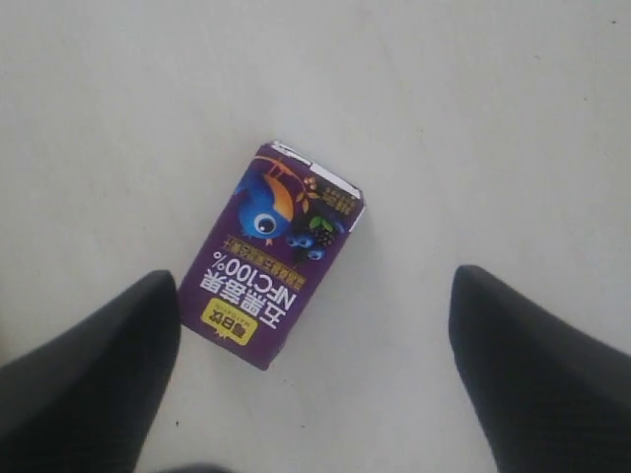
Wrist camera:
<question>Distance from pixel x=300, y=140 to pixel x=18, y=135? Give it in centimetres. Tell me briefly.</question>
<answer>Measured in 3D, the distance from pixel x=18, y=135 to pixel x=300, y=140 is 13.2 centimeters.</answer>
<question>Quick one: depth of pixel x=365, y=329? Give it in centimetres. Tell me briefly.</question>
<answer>The camera sees pixel x=365, y=329 at a depth of 22.9 centimeters.</answer>
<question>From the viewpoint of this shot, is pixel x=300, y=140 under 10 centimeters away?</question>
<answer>Nope.</answer>
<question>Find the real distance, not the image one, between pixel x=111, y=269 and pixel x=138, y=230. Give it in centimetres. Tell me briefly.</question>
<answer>A straight line from pixel x=111, y=269 to pixel x=138, y=230 would be 2.4 centimeters long.</answer>
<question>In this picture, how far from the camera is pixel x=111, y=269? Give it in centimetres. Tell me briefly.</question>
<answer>From the viewpoint of this photo, pixel x=111, y=269 is 23.5 centimeters away.</answer>
